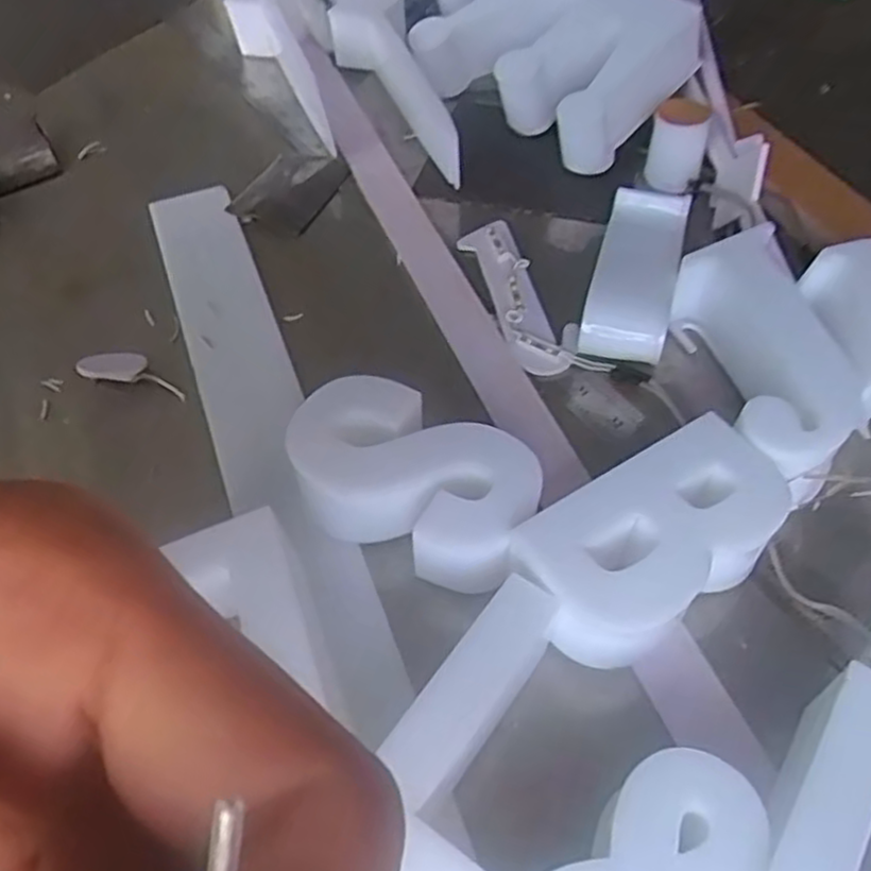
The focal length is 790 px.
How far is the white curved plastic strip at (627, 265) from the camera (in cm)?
43.3
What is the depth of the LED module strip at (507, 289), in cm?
44.8
